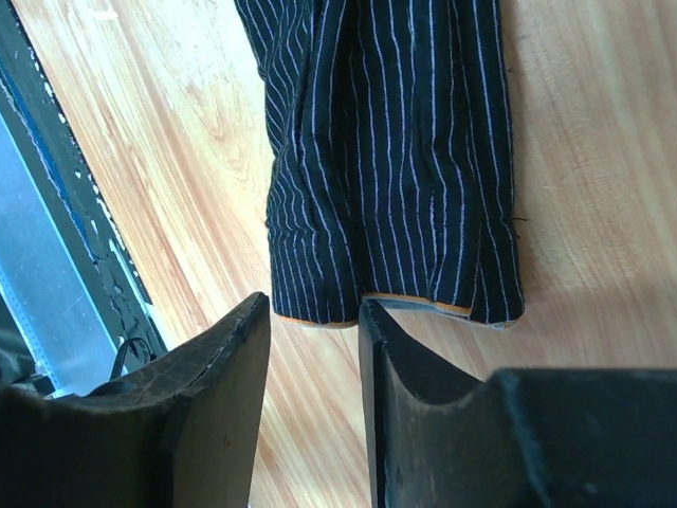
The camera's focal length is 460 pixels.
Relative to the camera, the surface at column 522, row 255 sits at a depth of 142 millimetres.
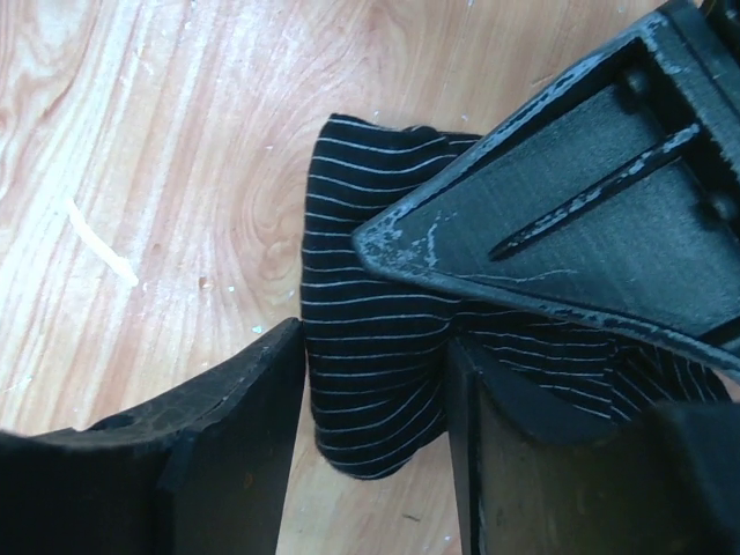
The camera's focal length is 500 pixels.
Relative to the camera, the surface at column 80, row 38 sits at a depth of 150 millimetres.
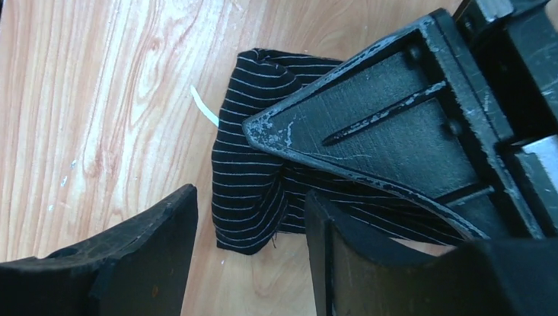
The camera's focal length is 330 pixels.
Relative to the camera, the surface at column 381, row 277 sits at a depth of 56 millimetres.
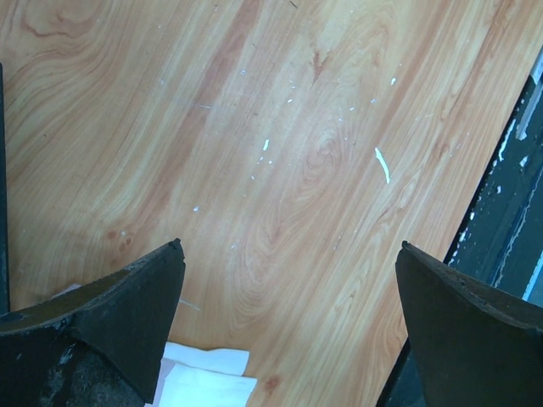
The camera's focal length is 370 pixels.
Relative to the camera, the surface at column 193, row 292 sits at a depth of 276 millimetres.
